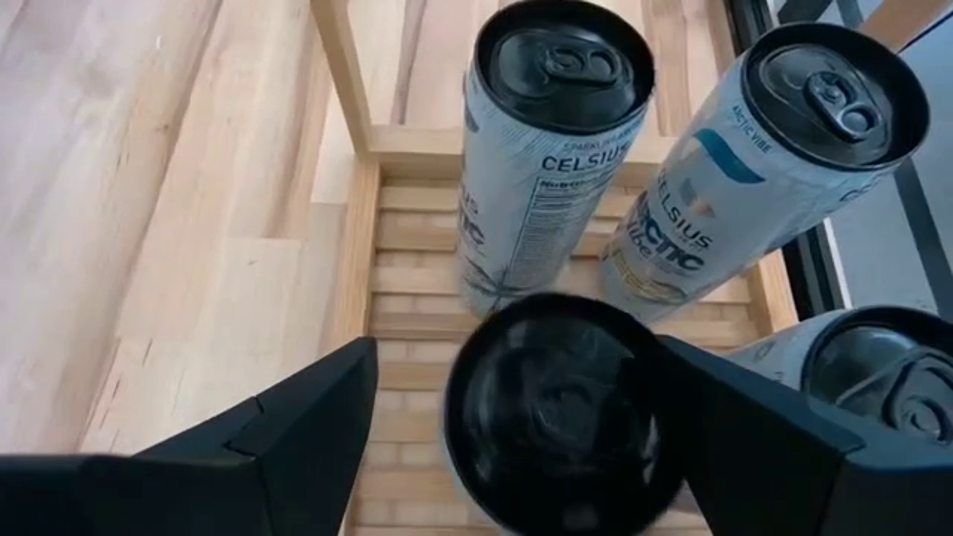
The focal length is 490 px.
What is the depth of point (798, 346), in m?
0.120
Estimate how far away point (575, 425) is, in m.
0.103
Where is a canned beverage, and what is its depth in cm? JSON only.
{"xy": [865, 358], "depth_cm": 11.7}
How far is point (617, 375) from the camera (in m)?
0.109
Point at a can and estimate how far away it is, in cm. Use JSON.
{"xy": [812, 118], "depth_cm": 14.3}
